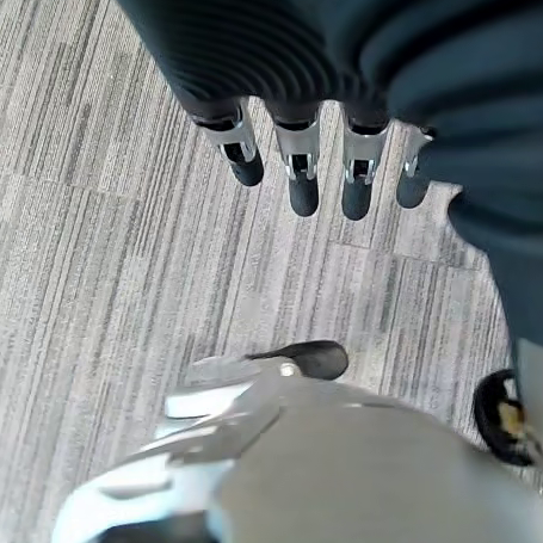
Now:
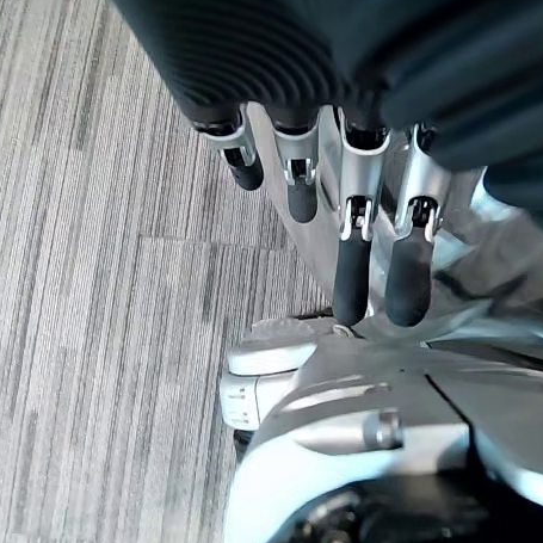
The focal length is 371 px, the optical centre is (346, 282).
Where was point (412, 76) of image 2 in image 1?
on the gripper
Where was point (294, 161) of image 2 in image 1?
on the gripper
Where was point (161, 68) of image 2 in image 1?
on the gripper
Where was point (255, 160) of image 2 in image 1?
on the gripper
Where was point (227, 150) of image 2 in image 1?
on the gripper
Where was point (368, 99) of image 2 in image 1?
on the gripper
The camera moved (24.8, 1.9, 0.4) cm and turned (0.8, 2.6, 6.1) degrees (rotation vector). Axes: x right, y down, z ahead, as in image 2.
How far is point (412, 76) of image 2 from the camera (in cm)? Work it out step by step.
Same point in image 1: it moves with the camera, so can't triangulate
Estimated depth: about 6.1 cm
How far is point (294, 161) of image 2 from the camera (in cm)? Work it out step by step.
Same point in image 1: it moves with the camera, so can't triangulate
Estimated depth: about 16.1 cm
